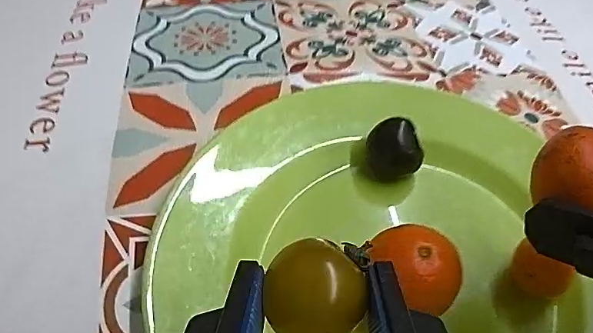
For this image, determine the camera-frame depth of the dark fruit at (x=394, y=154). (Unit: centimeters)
21.5
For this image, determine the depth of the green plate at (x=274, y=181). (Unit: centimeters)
21.1
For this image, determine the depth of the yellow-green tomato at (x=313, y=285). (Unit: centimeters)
10.8
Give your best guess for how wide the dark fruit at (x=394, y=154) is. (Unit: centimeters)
2.6
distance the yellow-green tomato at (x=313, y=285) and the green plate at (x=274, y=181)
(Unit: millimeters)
106
